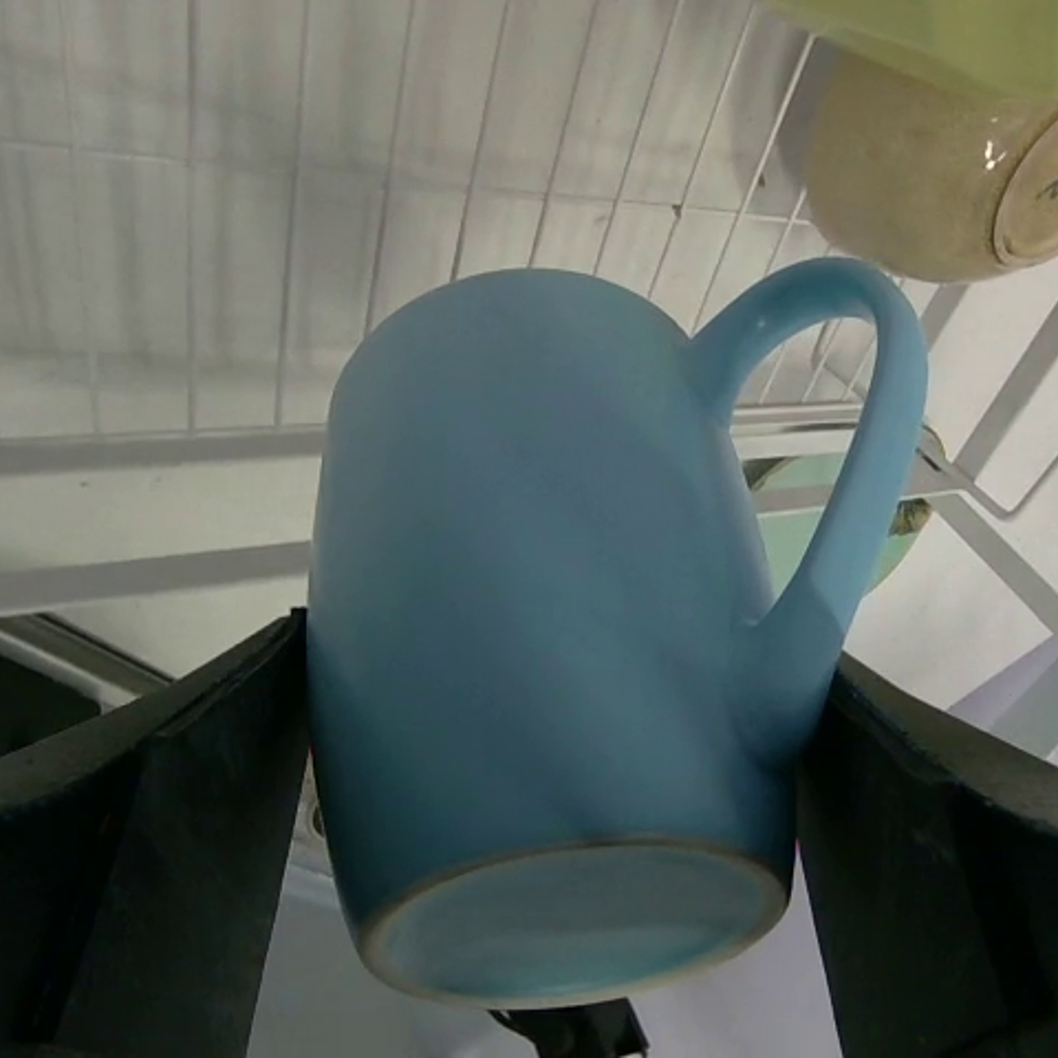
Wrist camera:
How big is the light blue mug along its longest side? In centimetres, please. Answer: 11.3cm.
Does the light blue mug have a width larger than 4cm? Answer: Yep.
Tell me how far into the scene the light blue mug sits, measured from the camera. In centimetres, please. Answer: 10.5cm.
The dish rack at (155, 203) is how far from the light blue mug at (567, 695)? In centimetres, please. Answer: 24.0cm.
